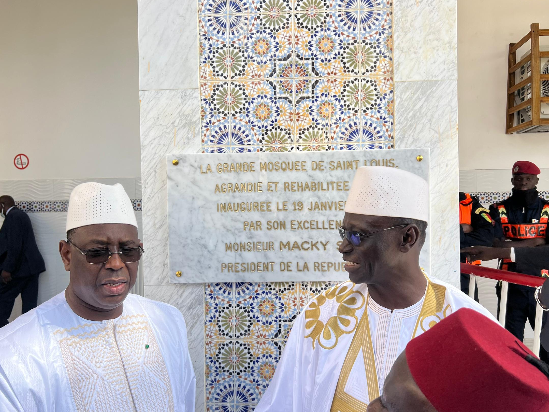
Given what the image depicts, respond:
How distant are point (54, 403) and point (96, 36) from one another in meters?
6.02

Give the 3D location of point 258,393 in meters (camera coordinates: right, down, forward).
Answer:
(-0.09, 1.09, 2.67)

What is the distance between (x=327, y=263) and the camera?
2639 mm

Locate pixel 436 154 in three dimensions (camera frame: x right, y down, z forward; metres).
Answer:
(0.90, -0.29, 2.58)

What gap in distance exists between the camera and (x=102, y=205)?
1.71 m

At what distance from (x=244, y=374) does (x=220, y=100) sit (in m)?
1.59

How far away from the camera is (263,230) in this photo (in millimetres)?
2666

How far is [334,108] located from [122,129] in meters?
4.53

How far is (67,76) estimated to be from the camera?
6515mm

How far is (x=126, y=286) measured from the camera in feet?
5.53

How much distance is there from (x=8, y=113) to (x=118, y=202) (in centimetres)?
594

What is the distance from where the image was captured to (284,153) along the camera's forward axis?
2.64 metres

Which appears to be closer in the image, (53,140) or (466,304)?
(466,304)

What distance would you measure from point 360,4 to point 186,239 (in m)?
1.66

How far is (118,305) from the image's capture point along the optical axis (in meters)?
1.76

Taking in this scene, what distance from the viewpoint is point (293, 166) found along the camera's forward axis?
2649mm

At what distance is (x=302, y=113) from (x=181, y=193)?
832 millimetres

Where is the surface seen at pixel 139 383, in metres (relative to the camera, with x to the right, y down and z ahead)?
(-0.50, 0.65, 1.71)

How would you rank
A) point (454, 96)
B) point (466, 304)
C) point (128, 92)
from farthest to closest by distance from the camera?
1. point (128, 92)
2. point (454, 96)
3. point (466, 304)

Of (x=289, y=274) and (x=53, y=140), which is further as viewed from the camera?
(x=53, y=140)

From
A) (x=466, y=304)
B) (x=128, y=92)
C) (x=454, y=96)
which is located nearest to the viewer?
(x=466, y=304)

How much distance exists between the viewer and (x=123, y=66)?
6444 mm

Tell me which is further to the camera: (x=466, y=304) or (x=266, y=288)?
(x=266, y=288)
